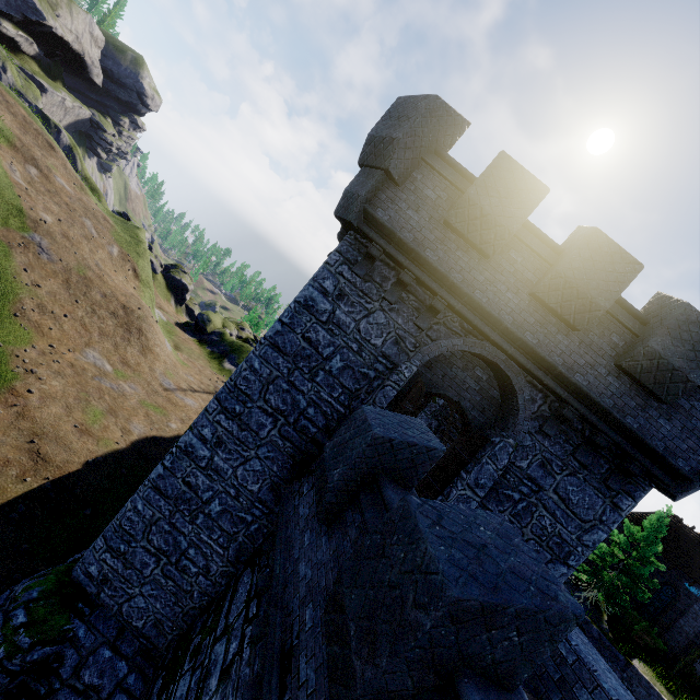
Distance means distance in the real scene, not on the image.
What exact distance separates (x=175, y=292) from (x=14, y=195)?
3462 centimetres

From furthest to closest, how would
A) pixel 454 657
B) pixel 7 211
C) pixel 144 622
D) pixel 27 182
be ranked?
pixel 27 182, pixel 7 211, pixel 144 622, pixel 454 657

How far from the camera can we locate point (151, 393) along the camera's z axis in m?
23.5

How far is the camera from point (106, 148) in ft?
252

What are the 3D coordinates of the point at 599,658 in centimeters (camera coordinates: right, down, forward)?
(419, 518, 587)

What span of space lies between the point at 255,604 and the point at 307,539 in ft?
8.17

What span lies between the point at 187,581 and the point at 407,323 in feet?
29.3

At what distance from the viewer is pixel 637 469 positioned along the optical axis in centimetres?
816

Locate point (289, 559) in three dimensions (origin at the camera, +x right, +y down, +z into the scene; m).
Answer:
(-1.10, 3.78, 6.32)

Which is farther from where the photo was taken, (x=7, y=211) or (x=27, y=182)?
(x=27, y=182)

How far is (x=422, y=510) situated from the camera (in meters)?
3.85

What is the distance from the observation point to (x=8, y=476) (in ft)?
42.5

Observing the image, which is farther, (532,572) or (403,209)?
(403,209)

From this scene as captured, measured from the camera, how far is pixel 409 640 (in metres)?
2.84

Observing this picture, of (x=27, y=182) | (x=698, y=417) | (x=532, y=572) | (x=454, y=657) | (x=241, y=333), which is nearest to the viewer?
(x=454, y=657)

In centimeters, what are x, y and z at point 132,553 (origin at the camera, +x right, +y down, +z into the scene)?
(-581, 545, 936)

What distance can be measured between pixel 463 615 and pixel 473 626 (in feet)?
0.51

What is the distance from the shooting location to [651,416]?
7.98 m

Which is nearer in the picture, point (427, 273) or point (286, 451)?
point (427, 273)

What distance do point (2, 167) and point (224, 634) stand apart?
35.3 m

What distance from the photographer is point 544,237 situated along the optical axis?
8.00 metres

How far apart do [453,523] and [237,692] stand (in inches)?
209

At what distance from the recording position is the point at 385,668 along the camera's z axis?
9.37 ft
